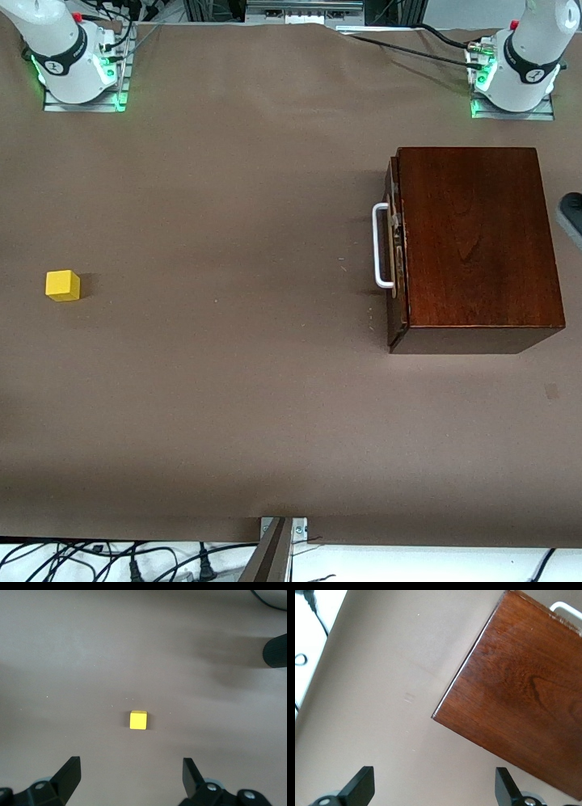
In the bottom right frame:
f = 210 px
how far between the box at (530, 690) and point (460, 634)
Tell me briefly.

Straight-line distance, the box at (530, 690) to point (460, 634): 26.9cm.

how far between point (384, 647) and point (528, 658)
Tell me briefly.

Straight-line distance, point (384, 647) to point (528, 658): 39.3cm.

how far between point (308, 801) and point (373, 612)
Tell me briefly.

Straight-line distance, point (308, 801) to point (373, 612): 67.7cm.

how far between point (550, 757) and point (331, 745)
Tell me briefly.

Straight-line distance, point (550, 757) to point (331, 745): 62.8cm.

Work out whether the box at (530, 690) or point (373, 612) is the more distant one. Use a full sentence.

Between the box at (530, 690) and point (373, 612), the more distant from the lens is point (373, 612).

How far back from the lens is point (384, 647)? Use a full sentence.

Point (384, 647) appears at a camera distance of 58.1cm.

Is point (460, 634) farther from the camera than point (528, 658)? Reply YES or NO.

YES

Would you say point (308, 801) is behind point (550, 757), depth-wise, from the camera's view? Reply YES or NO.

YES

